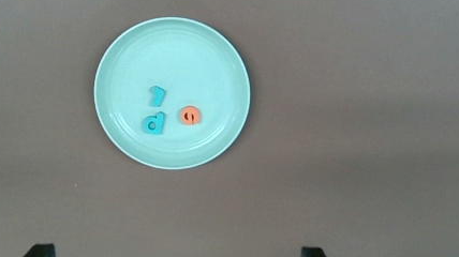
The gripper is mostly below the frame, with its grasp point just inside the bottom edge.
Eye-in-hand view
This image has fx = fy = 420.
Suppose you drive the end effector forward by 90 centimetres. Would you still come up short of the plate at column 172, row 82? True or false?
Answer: false
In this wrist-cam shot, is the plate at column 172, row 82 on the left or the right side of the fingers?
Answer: left
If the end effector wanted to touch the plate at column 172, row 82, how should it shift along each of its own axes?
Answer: left 3.5 centimetres, up 4.5 centimetres and forward 38.8 centimetres
